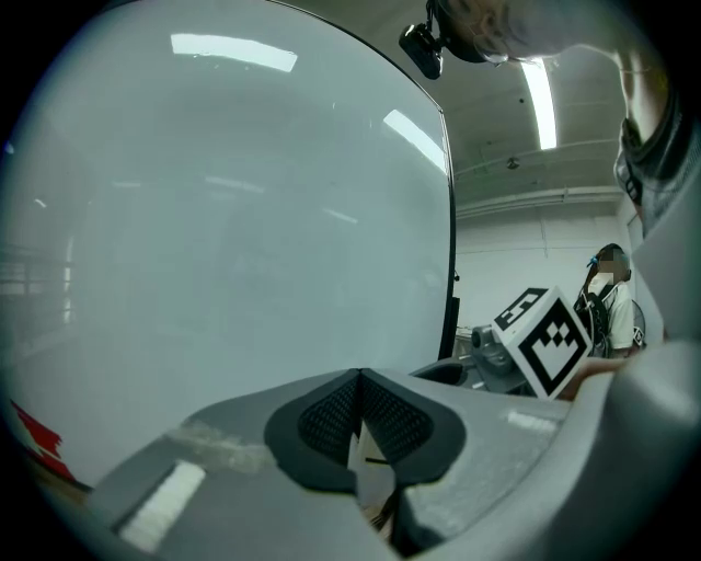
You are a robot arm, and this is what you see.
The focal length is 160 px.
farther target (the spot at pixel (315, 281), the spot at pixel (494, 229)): the spot at pixel (494, 229)
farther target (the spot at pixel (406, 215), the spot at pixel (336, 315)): the spot at pixel (406, 215)
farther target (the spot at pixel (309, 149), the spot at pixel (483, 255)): the spot at pixel (483, 255)
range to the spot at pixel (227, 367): 11 centimetres
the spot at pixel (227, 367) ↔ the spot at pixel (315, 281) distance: 11 centimetres
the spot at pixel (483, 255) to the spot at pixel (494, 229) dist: 54 centimetres
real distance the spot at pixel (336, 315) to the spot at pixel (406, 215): 17 centimetres
